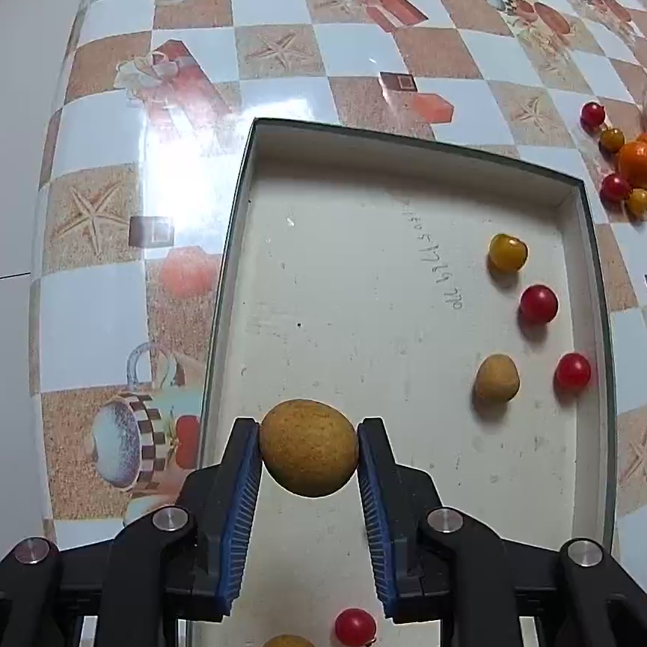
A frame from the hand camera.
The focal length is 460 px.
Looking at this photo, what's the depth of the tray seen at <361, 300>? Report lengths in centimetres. 24.4 centimetres
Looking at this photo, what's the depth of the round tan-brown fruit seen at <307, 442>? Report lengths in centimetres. 10.8 centimetres
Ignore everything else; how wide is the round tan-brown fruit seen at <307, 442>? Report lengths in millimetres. 24 millimetres
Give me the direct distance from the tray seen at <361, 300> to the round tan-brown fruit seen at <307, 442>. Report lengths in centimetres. 14.4 centimetres
